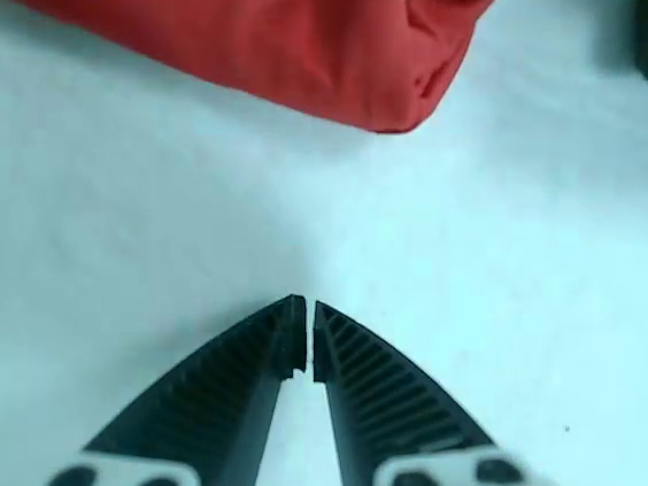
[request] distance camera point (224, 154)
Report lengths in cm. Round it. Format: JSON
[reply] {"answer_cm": 12}
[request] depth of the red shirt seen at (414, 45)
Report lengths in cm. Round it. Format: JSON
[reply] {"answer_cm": 12}
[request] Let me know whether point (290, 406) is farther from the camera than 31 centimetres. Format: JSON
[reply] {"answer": false}
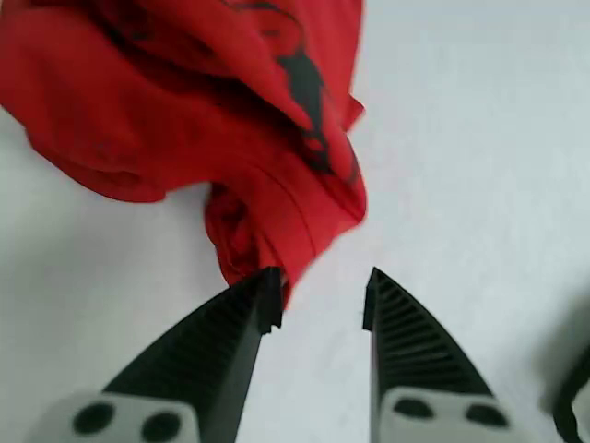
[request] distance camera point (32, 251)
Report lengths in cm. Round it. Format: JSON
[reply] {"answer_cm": 21}
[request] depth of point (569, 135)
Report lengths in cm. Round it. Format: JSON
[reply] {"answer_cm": 27}
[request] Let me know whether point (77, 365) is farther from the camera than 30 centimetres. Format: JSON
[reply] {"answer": false}
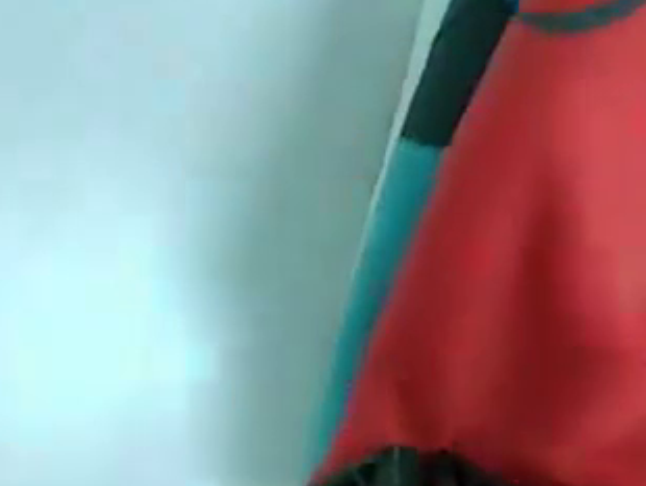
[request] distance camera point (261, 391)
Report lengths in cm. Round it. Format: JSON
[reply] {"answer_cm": 17}
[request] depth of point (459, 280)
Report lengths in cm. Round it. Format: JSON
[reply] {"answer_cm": 14}
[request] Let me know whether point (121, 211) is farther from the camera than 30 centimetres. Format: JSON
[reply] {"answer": false}
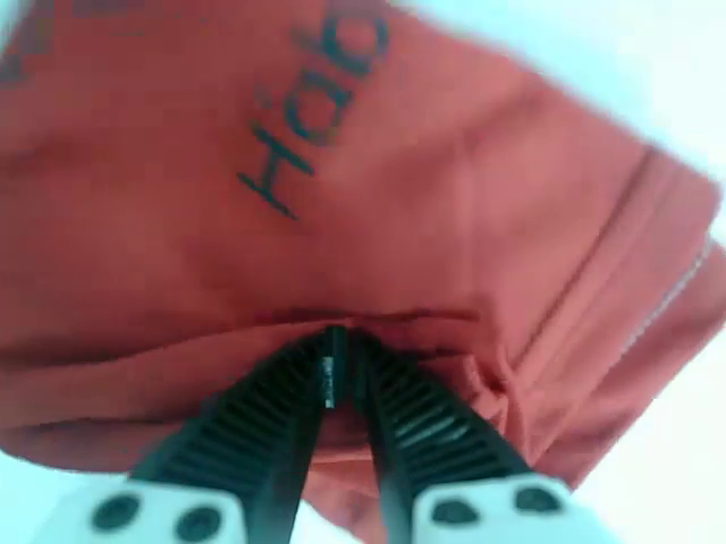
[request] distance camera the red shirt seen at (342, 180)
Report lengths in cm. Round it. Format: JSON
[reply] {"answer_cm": 13}
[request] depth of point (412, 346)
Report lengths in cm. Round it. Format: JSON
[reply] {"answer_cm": 13}
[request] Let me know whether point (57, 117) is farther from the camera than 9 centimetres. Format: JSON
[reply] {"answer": true}
